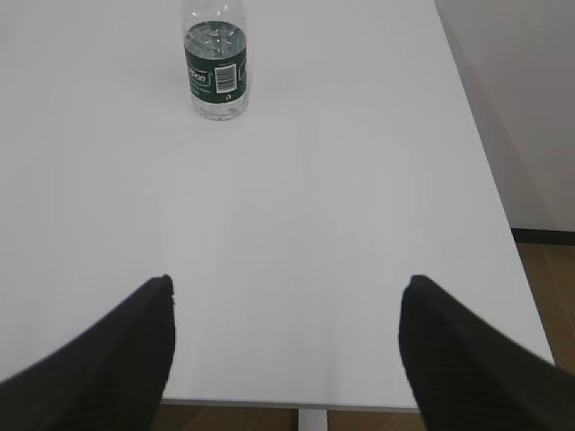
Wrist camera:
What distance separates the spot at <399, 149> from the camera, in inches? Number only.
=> 18.2
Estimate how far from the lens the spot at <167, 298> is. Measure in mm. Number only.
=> 112
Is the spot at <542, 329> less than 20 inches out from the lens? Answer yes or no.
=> yes
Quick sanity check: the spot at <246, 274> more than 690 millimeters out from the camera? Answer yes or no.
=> no
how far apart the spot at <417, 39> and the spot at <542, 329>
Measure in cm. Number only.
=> 39.1
